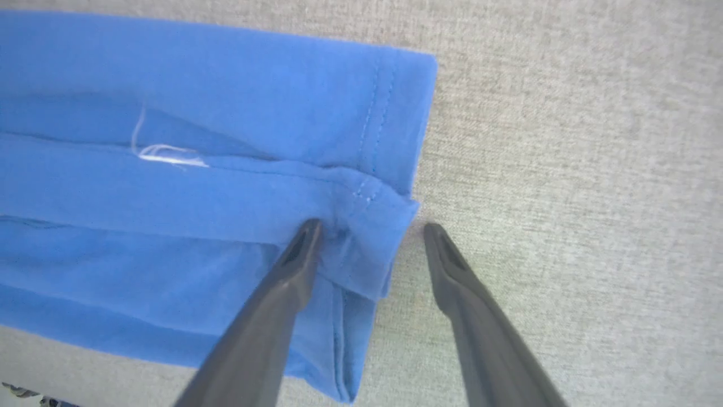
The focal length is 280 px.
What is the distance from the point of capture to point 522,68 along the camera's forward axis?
89 mm

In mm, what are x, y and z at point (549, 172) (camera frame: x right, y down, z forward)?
(64, -10, 95)

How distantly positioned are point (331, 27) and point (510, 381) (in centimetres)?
10.8

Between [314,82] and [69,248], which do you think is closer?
[314,82]

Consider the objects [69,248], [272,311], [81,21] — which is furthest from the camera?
[69,248]

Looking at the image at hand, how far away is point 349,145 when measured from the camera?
9.1 cm

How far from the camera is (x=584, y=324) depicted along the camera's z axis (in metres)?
0.10

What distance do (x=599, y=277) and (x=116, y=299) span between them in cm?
18.8

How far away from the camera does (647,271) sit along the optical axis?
0.10m

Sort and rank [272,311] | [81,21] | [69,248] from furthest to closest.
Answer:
[69,248] > [81,21] > [272,311]

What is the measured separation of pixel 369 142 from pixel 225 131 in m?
0.05

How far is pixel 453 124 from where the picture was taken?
9.4 cm

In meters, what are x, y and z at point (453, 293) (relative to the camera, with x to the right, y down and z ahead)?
(0.026, 0.025, 0.078)

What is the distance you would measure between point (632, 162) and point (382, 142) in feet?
0.28

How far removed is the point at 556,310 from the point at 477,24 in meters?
0.11

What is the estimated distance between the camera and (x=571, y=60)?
0.09 metres

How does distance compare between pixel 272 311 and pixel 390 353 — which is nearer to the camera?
pixel 272 311

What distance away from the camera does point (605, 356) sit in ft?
0.35

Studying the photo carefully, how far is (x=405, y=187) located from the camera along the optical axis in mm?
91

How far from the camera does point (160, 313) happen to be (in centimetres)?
10.9

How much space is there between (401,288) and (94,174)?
0.12 m

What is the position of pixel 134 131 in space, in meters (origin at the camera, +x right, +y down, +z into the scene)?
(-0.081, -0.025, 0.097)

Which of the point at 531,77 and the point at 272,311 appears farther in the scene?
the point at 531,77
